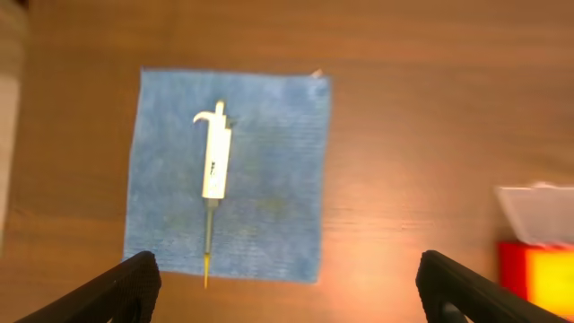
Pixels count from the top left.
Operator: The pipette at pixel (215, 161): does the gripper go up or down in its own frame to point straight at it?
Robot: The gripper should go down.
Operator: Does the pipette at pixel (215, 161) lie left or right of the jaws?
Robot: Left for the pipette at pixel (215, 161).
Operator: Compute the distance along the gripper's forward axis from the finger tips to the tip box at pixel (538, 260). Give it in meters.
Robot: 0.223 metres.
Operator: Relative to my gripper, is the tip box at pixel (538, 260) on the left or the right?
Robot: Right.
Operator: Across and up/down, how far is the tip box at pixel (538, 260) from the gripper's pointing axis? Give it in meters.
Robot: It's 0.315 metres right and 0.202 metres down in the gripper's frame.
